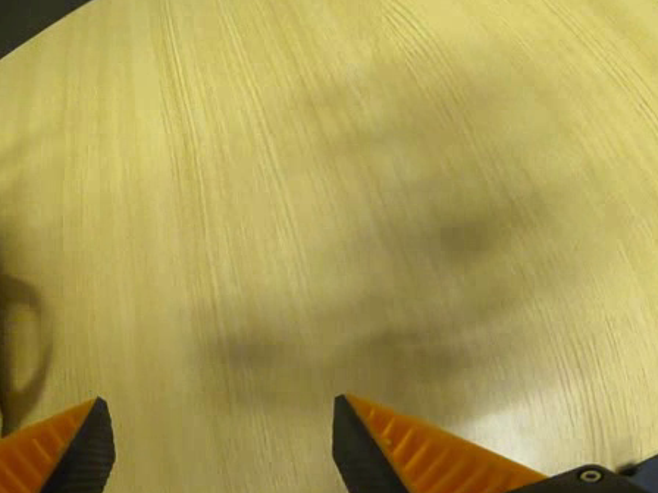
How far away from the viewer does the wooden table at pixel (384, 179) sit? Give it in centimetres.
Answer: Roughly 35.1 centimetres from the viewpoint.
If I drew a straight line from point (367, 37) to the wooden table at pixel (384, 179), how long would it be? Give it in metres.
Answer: Around 0.159 metres, point to point.
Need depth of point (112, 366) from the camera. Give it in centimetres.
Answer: Maybe 34.9 centimetres.
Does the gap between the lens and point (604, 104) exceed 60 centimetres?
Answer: No.
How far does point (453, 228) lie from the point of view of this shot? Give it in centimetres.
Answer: 32.8 centimetres from the camera.
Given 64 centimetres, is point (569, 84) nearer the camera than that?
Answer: Yes.
